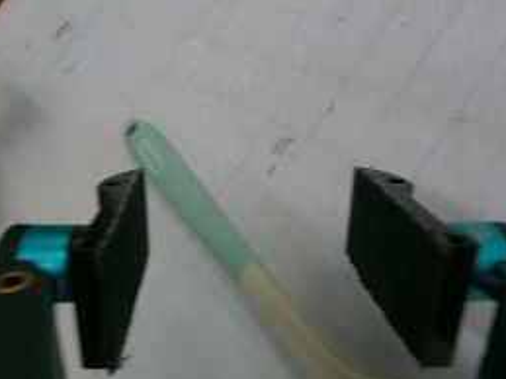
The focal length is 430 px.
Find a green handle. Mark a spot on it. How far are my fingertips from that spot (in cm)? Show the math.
Where the fingertips would meet: pixel (238, 216), depth ≈ 11.2 cm
Green handle: pixel (174, 180), depth ≈ 17.8 cm
Forward = object depth − fingertip depth = 17.8 − 11.2 = 6.6 cm
Right of the fingertips ≈ -2.1 cm
Down from the fingertips ≈ -1.0 cm
Distance = √(forward² + right² + down²) = √(6.6² + (-2.1)² + (-1.0)²) = 7.0 cm
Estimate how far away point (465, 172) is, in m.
0.11
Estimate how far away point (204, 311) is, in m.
0.15
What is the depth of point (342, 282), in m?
0.12
